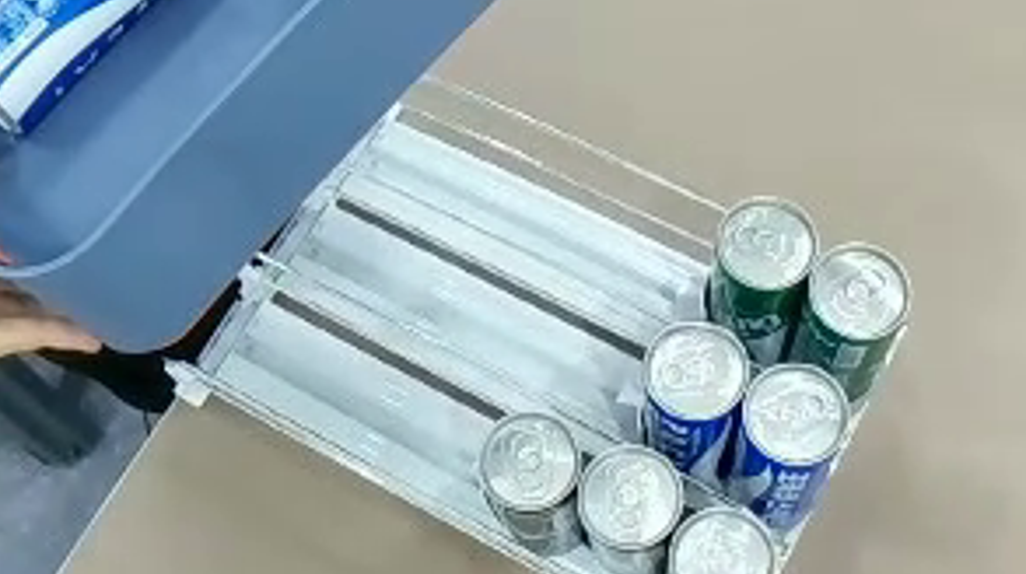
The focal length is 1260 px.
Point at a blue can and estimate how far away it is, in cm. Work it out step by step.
Pixel: (695, 369)
Endpoints: (645, 385), (733, 410)
Apparent span = sqrt((733 - 645)^2 + (410 - 385)^2) = 91 px
Actual span ≈ 4.4 cm
Depth = focal length * actual span / apparent span = 1260 * 4.4 / 91 = 60.9 cm
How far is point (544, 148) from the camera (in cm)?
80.4
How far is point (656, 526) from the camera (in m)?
0.59
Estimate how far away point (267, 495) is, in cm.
76.6
